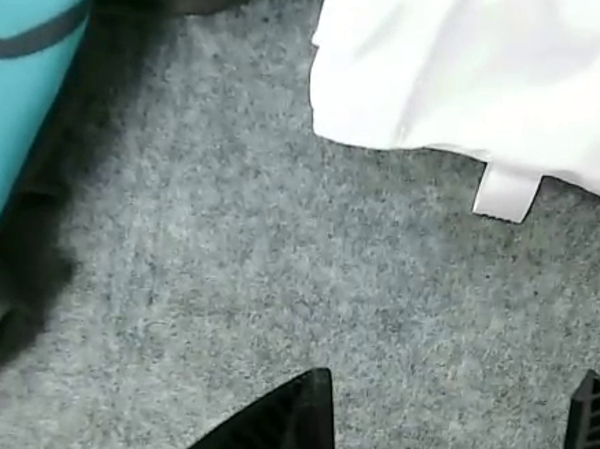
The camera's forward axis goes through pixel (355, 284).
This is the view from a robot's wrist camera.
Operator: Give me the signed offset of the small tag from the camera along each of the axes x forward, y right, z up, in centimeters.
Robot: (17.1, 4.1, 2.5)
